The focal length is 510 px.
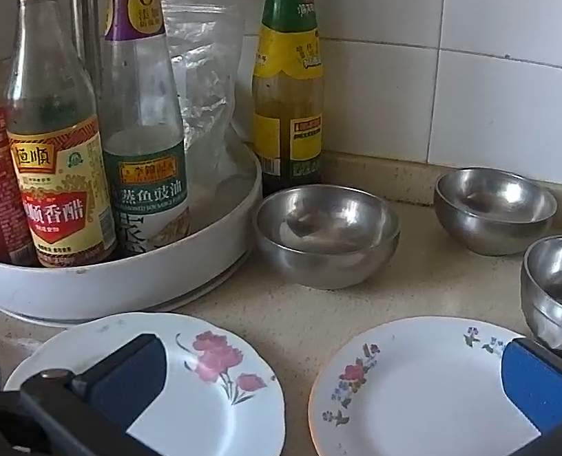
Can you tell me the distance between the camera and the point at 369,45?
495 millimetres

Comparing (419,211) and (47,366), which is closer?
(47,366)

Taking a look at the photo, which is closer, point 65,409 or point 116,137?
point 65,409

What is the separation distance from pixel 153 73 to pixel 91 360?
197 mm

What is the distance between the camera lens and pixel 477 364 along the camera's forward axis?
12.54 inches

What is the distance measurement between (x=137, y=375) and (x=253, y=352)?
0.216m

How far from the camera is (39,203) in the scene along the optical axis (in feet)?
1.045

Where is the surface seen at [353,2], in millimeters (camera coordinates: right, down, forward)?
(70, -228, 480)

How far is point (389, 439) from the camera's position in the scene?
0.273 m

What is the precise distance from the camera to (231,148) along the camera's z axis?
0.485m

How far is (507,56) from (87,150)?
1.293 ft

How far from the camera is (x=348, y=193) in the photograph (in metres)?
0.446

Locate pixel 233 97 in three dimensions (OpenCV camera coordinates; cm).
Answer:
(-4.1, -10.8, 41.7)

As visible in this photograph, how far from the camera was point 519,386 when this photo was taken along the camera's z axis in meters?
0.116

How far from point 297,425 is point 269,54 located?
318mm

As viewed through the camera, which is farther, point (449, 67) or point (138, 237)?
point (449, 67)

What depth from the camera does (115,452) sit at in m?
0.066

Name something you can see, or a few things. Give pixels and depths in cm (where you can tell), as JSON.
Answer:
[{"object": "large bowl", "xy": [327, 232], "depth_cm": 43.2}, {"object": "small bowl", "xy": [496, 208]}]
